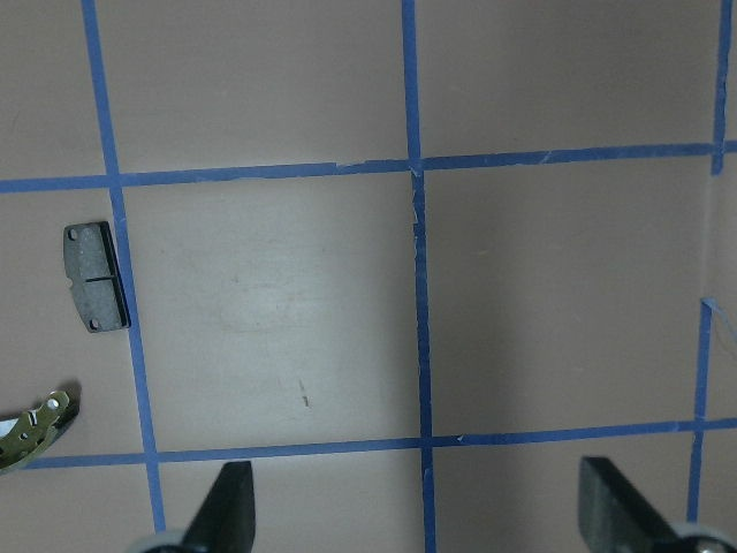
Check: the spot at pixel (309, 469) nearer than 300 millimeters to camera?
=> no
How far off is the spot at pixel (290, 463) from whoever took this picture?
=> 471 millimeters
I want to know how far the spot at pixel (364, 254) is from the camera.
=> 437 millimeters
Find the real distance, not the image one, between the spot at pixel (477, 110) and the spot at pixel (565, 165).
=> 84 millimeters
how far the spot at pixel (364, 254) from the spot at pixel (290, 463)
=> 197 millimeters
